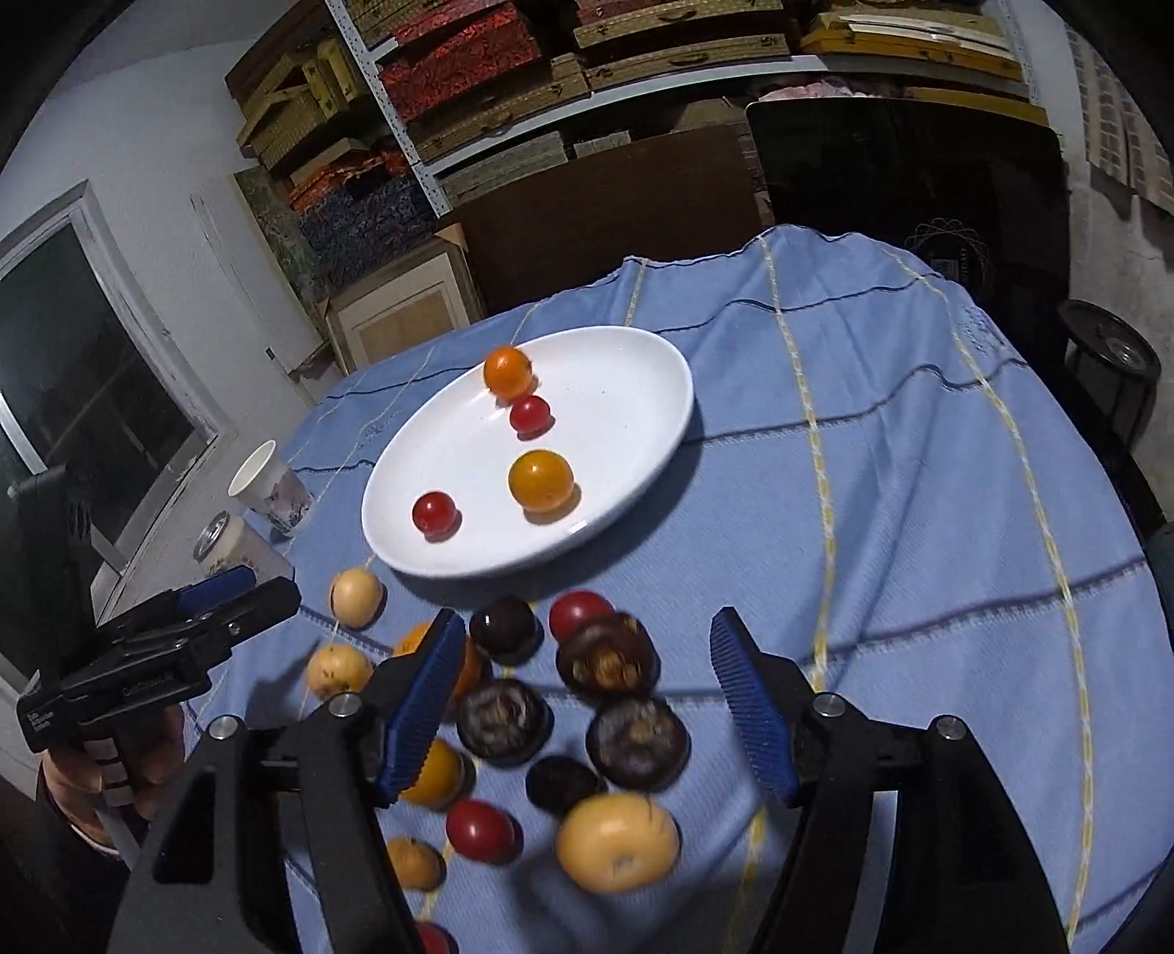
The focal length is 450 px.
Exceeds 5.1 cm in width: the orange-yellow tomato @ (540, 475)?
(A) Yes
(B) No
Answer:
B
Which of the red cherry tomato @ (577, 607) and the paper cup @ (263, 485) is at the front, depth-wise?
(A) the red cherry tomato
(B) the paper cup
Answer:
A
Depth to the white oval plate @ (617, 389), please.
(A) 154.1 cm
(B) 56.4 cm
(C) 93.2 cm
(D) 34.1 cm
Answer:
D
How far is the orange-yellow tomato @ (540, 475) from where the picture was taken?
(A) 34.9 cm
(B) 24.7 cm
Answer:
B
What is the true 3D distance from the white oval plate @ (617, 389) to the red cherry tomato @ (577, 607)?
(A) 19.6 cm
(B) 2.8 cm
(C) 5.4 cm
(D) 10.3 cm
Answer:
A
